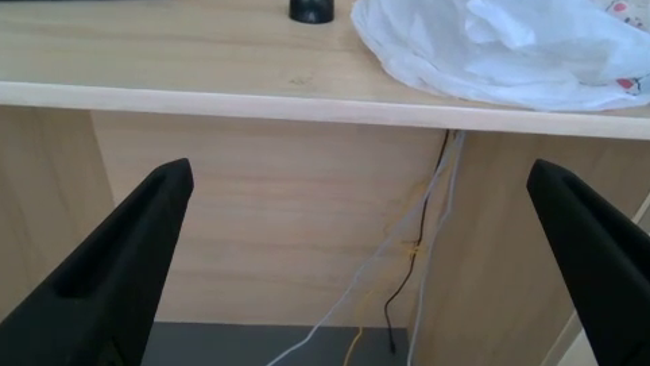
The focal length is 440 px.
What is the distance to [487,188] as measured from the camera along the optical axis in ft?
2.373

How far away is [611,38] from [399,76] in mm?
147

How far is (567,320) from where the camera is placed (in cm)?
50.7

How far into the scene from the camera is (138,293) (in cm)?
9.1

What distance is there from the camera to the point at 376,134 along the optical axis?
844mm

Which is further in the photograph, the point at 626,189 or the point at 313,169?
the point at 313,169

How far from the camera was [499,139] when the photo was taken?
2.246 feet

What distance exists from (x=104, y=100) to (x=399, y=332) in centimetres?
102.9

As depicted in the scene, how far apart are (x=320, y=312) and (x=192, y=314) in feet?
1.182

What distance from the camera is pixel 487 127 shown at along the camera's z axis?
349 mm

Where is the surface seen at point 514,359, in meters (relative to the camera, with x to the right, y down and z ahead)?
(0.272, 0.256, 0.622)

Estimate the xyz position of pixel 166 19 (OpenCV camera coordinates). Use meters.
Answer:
(-0.166, -0.169, 0.455)

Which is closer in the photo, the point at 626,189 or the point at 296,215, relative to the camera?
the point at 626,189

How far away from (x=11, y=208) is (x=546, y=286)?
74.4cm

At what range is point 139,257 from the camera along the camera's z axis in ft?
0.302

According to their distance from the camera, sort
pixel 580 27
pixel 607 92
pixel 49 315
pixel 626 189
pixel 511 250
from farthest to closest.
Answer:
pixel 511 250 > pixel 626 189 > pixel 607 92 > pixel 580 27 > pixel 49 315

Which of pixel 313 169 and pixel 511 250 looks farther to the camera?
pixel 313 169

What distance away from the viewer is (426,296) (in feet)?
3.382

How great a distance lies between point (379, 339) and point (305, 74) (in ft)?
3.136

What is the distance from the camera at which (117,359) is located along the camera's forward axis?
8.1 cm

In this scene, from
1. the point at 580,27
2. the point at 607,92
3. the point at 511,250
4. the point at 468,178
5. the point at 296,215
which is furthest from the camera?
the point at 296,215

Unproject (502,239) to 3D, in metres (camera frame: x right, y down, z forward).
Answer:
(0.272, 0.088, 0.673)

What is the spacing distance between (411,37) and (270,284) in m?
0.898
